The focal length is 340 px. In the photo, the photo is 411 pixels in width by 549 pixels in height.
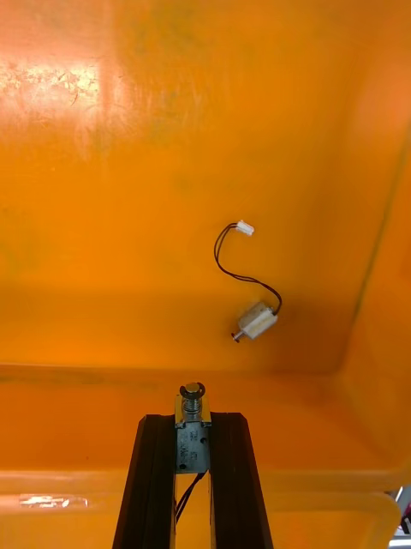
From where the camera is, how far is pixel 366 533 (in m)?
0.18

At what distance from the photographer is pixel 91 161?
0.537 ft

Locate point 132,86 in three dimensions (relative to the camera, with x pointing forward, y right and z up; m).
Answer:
(0.153, -0.030, 0.082)

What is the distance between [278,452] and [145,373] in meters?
0.09

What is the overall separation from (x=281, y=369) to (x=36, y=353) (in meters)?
0.15

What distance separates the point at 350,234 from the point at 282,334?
72mm

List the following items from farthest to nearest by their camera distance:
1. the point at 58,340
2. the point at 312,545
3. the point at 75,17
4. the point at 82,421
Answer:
the point at 312,545, the point at 58,340, the point at 82,421, the point at 75,17

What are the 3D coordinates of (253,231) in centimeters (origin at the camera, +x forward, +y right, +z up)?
(18.2, 3.1, 1.9)

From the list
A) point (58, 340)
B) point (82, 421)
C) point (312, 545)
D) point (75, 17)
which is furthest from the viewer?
point (312, 545)

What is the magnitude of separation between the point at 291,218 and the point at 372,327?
0.267 ft

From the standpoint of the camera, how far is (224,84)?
6.12 inches

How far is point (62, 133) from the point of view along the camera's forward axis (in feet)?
0.52

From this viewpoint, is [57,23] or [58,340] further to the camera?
[58,340]

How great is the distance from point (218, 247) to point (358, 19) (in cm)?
12.3

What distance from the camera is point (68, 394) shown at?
0.630 feet

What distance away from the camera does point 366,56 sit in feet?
0.51

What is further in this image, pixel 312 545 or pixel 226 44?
pixel 312 545

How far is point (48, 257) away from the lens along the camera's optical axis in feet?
0.59

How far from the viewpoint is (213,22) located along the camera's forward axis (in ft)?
0.48

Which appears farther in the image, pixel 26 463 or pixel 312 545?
pixel 312 545

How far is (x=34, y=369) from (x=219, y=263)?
130 mm

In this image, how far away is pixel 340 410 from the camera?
0.20 metres

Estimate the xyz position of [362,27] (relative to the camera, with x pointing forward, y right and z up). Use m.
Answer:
(0.151, 0.075, 0.108)
